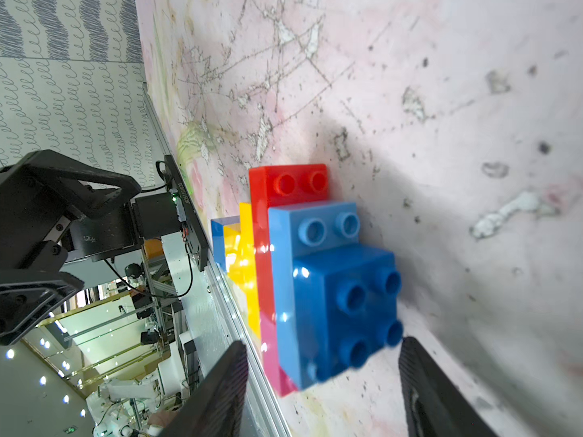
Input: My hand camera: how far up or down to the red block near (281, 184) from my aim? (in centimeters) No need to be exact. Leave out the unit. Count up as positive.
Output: +4
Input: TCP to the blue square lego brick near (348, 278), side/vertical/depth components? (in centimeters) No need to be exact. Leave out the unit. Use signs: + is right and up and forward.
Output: +1, +3, +0
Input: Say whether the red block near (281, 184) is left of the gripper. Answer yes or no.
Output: yes
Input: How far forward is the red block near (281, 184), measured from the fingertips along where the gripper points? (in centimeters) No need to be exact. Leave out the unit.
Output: 4
